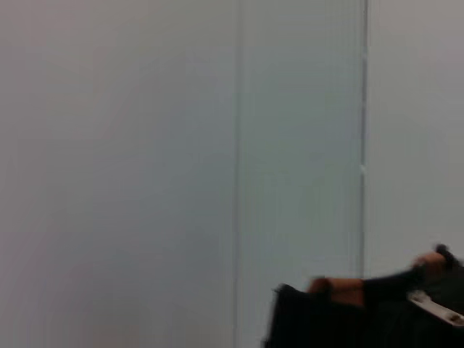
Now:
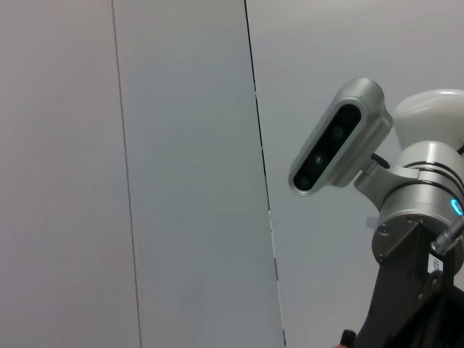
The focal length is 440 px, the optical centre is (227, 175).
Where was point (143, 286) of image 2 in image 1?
[243, 202]
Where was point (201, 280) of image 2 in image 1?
[292, 207]
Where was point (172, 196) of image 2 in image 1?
[273, 126]
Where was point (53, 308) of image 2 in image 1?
[172, 206]
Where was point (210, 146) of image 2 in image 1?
[312, 82]
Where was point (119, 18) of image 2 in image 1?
out of view
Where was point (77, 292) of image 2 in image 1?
[191, 197]
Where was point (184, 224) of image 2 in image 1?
[282, 153]
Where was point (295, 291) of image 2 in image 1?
[380, 233]
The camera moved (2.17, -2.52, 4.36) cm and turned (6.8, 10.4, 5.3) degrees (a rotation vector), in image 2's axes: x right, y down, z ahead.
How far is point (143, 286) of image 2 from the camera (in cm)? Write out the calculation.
Match in image 1: (243, 202)
Lens distortion: small
Without the rotation = (243, 202) rotated by (-6.8, -10.4, -5.3) degrees = (167, 258)
Disparity in y = 258 - 286 = -28 px
Pixels from centre = 258 - 175 = 83 px
Depth = (focal length * move down - pixels from centre * move ahead) / disparity = (440 * (-2.52) - 83 * 4.36) / (-28) = (-1108.8 - 361.88) / (-28) = -1470.68 / (-28) = 52.5 cm
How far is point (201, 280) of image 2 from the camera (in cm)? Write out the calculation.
Match in image 1: (292, 207)
Lens distortion: small
Without the rotation = (292, 207) rotated by (-6.8, -10.4, -5.3) degrees = (217, 257)
Disparity in y = 257 - 280 = -23 px
Pixels from centre = 257 - 175 = 82 px
Depth = (focal length * move down - pixels from centre * move ahead) / disparity = (440 * (-2.52) - 82 * 4.36) / (-23) = (-1108.8 - 357.52) / (-23) = -1466.32 / (-23) = 63.8 cm
